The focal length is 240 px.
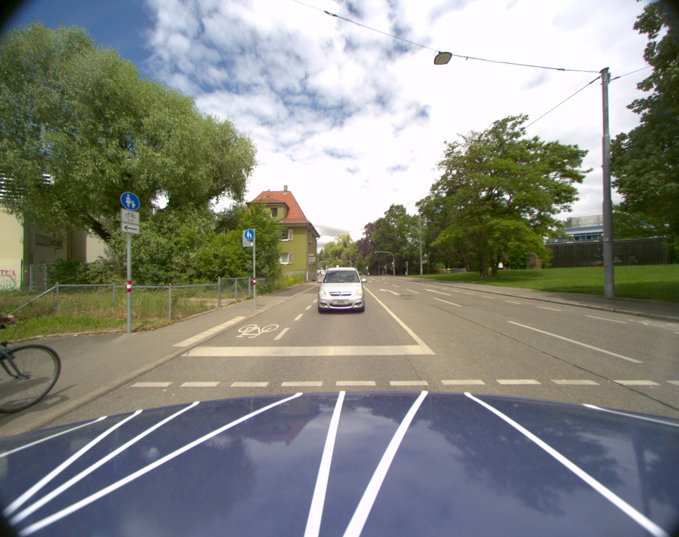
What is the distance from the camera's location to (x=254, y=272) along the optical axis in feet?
49.0

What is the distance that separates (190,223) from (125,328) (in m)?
12.1

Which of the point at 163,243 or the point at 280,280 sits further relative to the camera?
the point at 280,280

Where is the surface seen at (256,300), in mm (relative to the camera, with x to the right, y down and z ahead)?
(-4373, 1679, 12991)

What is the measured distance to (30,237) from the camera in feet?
61.4

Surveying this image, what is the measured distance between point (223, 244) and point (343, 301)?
9.80 meters

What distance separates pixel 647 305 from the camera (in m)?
8.74

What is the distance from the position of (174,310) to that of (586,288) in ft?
69.7

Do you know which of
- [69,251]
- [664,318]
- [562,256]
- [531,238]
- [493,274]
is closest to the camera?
[664,318]

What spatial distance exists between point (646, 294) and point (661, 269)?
18307 mm

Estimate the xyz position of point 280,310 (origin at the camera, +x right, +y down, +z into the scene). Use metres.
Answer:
(-2.39, 1.73, 9.95)

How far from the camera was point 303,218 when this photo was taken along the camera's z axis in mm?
29612

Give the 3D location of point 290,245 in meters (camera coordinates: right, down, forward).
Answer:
(-5.79, -2.73, 28.91)

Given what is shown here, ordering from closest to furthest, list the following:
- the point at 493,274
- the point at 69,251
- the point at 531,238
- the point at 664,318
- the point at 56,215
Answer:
the point at 664,318 < the point at 56,215 < the point at 531,238 < the point at 69,251 < the point at 493,274

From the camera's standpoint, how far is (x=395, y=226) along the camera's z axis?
61799 mm

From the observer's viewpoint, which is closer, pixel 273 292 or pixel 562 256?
pixel 273 292

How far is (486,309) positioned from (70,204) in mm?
23696

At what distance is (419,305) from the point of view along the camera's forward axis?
10.2 metres

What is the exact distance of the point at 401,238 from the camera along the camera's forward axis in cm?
5982

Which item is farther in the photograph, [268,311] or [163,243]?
[163,243]

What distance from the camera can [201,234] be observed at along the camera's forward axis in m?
17.4

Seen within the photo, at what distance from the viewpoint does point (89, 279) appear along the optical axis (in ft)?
52.8

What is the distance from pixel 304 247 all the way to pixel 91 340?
2354cm
